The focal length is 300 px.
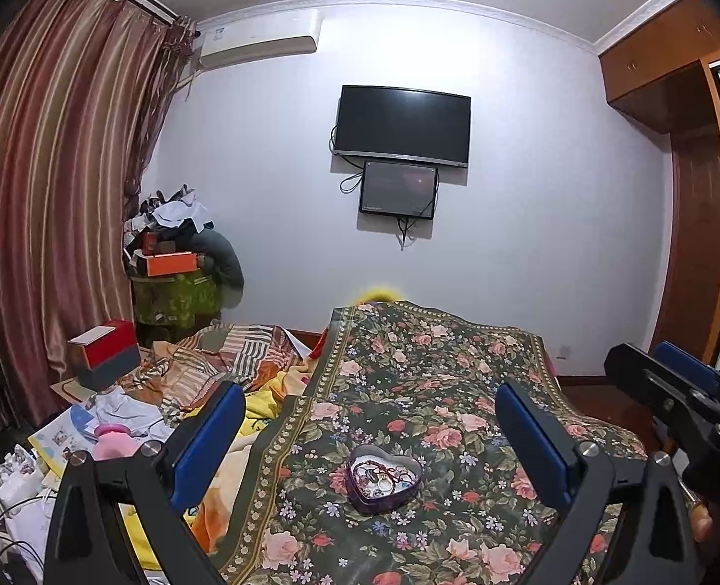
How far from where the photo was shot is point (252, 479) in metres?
0.357

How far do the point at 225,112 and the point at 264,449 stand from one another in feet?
6.644

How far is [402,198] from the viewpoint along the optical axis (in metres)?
1.555

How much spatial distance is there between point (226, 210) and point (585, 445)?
198.8 cm

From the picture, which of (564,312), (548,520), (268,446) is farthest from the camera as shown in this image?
(564,312)

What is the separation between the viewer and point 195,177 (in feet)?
5.615

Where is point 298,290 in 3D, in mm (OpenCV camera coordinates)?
(-372, -16, 1807)

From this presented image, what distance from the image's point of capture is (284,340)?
1.177 metres

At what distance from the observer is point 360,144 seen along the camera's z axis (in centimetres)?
152.9

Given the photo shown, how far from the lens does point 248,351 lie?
1117mm

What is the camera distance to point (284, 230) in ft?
5.689

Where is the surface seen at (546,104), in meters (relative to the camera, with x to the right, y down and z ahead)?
(1.172, -1.213, 1.389)

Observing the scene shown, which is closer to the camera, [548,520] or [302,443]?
[548,520]

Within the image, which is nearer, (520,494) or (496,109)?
(520,494)

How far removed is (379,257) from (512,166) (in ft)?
3.186

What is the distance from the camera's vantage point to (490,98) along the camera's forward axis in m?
1.435

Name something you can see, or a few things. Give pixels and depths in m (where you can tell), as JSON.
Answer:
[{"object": "curtain", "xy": [49, 202]}, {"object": "box", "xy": [105, 353]}, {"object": "heart-shaped tin", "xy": [385, 484], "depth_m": 0.331}, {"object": "wardrobe", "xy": [691, 202]}, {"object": "television", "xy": [402, 126], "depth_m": 1.479}, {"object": "floral cloth", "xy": [444, 376]}]

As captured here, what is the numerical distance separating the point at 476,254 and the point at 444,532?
5.154 feet
